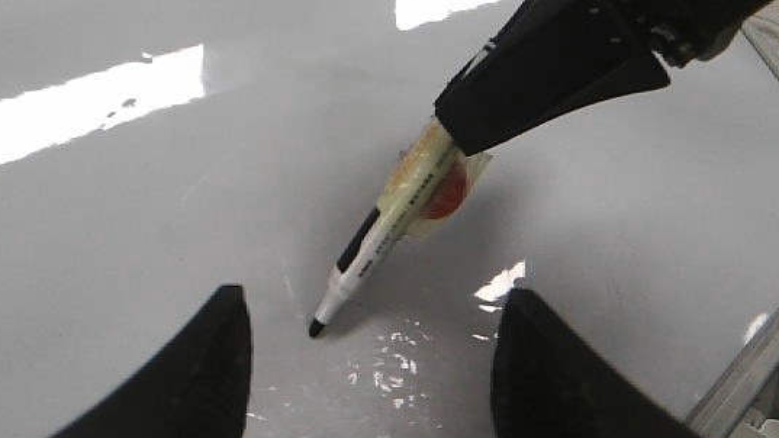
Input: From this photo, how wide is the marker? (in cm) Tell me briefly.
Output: Looks like 1.4 centimetres.
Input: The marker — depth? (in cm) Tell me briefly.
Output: It's 25.7 centimetres away.
